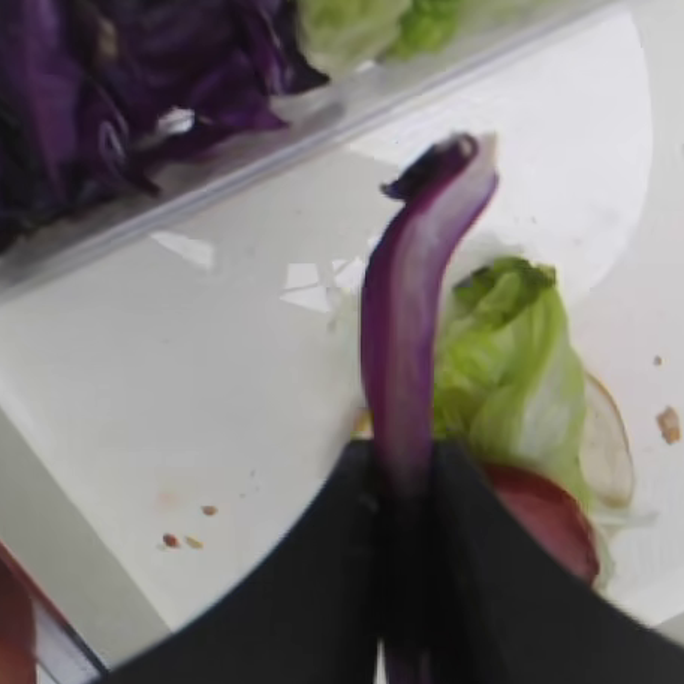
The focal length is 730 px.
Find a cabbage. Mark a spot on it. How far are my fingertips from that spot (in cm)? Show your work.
Where the fingertips would meet: pixel (405, 494), depth ≈ 12.1 cm
Cabbage: pixel (509, 373), depth ≈ 20.0 cm
Forward = object depth - fingertip depth = 20.0 - 12.1 = 7.9 cm
Right of the fingertips ≈ 2.9 cm
Down from the fingertips ≈ -1.5 cm
Straight-line distance = √(forward² + right² + down²) = √(7.9² + 2.9² + (-1.5)²) = 8.5 cm
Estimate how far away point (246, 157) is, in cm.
19.0
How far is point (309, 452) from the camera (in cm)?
22.4
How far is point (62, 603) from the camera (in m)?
0.204
